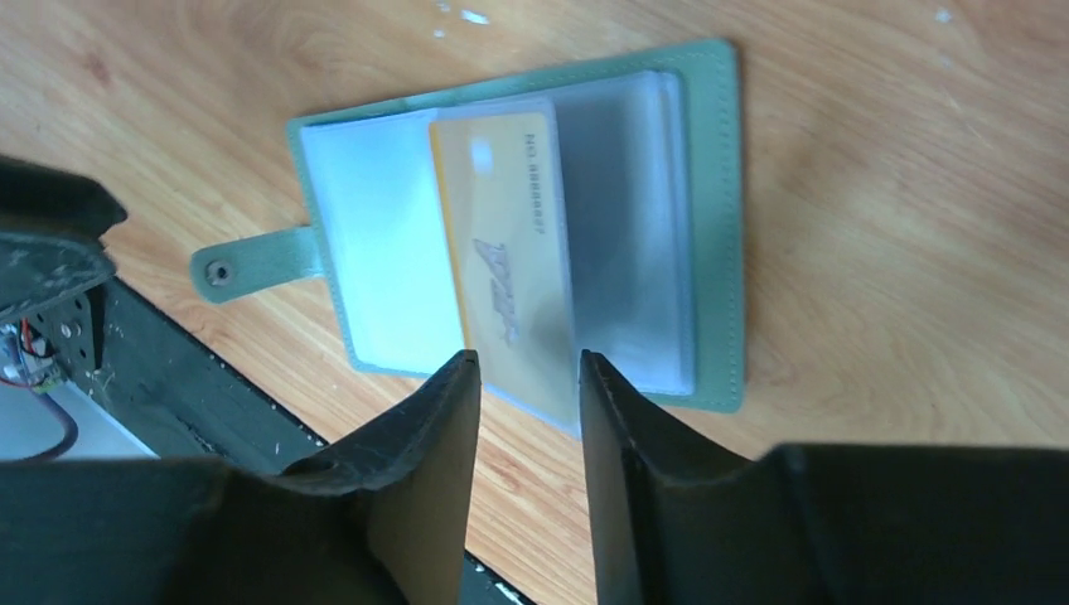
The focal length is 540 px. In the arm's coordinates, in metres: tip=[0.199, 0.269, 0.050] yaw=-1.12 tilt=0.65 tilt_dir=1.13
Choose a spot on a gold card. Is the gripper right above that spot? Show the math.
Gold card: at (496, 151)
Where the gripper would land: (542, 348)
Gap right in the image ~ -0.014 m
Gap up in the image ~ 0.054 m
Image right, in the arm's axes = (cos(yaw), sin(yaw)) = (cos(-1.12), sin(-1.12)) = (0.436, -0.900)
Image up, in the arm's axes = (-sin(yaw), cos(yaw)) = (0.900, 0.436)
Move = gap right * image right + gap up * image up = -0.014 * (0.436, -0.900) + 0.054 * (0.900, 0.436) = (0.042, 0.036) m
Target = tip + move = (0.199, 0.269) + (0.042, 0.036) = (0.241, 0.305) m
Length of the move = sqrt(0.042**2 + 0.036**2) = 0.055 m
Lined up (within 0.02 m)? 0.055 >= 0.02, so no
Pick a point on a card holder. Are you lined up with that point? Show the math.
Card holder: at (696, 63)
Where the gripper would land: (542, 348)
Gap right in the image ~ 0.032 m
Gap up in the image ~ 0.076 m
Image right, in the arm's axes = (cos(yaw), sin(yaw)) = (cos(-1.12), sin(-1.12)) = (0.436, -0.900)
Image up, in the arm's axes = (-sin(yaw), cos(yaw)) = (0.900, 0.436)
Move = gap right * image right + gap up * image up = 0.032 * (0.436, -0.900) + 0.076 * (0.900, 0.436) = (0.082, 0.004) m
Target = tip + move = (0.199, 0.269) + (0.082, 0.004) = (0.281, 0.273) m
Length of the move = sqrt(0.082**2 + 0.004**2) = 0.082 m
Lined up (within 0.02 m)? 0.082 >= 0.02, so no
